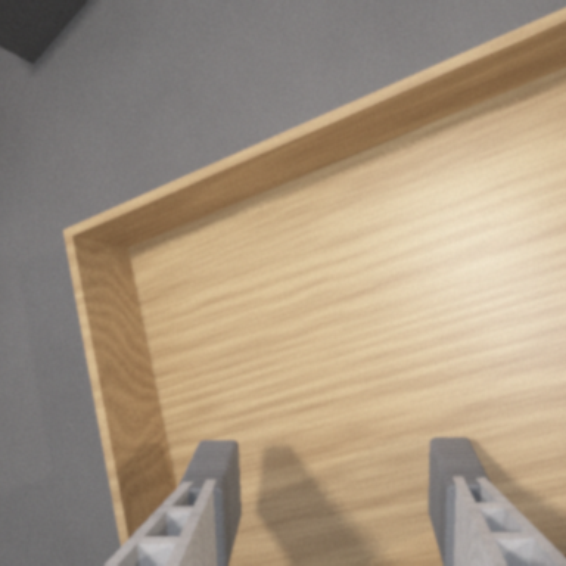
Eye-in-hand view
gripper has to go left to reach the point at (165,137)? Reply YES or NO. YES
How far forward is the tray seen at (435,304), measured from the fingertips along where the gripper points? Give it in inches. ~0.6 in
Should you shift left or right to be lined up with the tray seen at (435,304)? right
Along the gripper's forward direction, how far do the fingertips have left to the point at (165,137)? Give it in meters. ~0.062 m
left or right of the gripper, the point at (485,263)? right
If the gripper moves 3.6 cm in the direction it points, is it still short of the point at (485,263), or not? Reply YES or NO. NO
